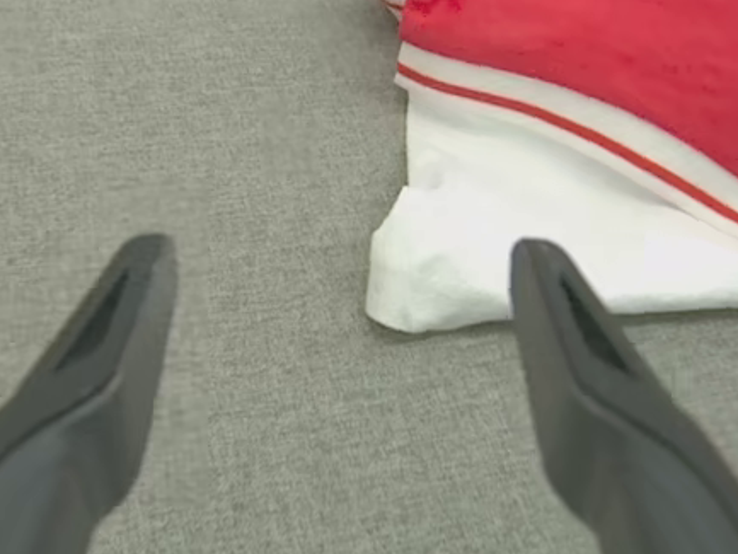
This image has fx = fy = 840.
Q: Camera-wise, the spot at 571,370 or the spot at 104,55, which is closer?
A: the spot at 571,370
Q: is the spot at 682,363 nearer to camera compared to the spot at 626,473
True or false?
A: false
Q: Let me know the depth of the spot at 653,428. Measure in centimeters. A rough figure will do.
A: 8 cm
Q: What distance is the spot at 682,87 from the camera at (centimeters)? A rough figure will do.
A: 25 cm
